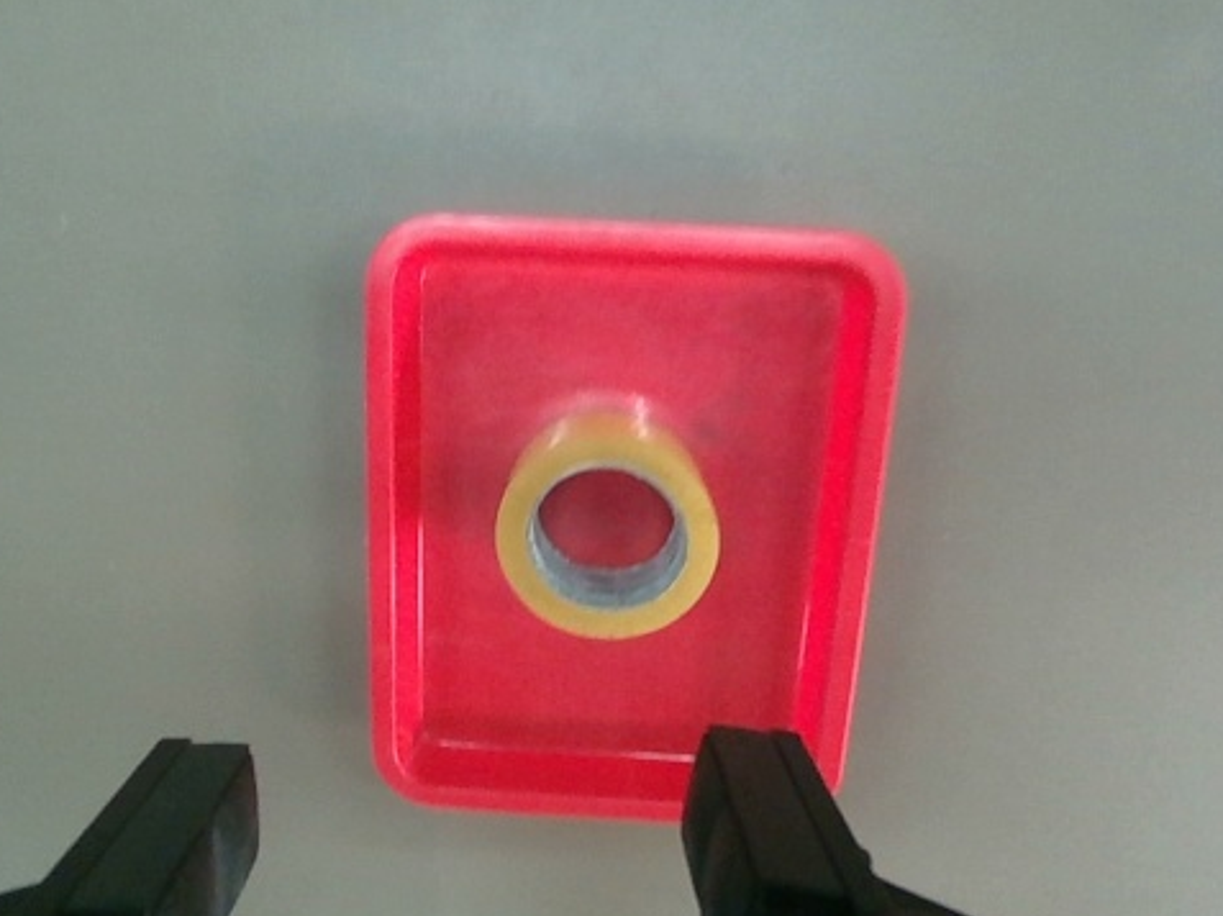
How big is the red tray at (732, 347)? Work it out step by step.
Actual span ≈ 33.1 cm
Opposite edges: (612, 813), (639, 224)
Span in the image = √((639 − 612)² + (813 − 224)²) = 590 px
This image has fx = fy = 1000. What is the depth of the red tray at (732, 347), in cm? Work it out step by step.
Distance = focal length × actual span / span in the image = 1000 × 33.1 / 590 = 56.1 cm
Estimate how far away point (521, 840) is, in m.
0.60
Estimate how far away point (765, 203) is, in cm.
49.9
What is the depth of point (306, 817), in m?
0.61
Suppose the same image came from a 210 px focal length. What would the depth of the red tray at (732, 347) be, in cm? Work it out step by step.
Distance = focal length × actual span / span in the image = 210 × 33.1 / 590 = 11.8 cm
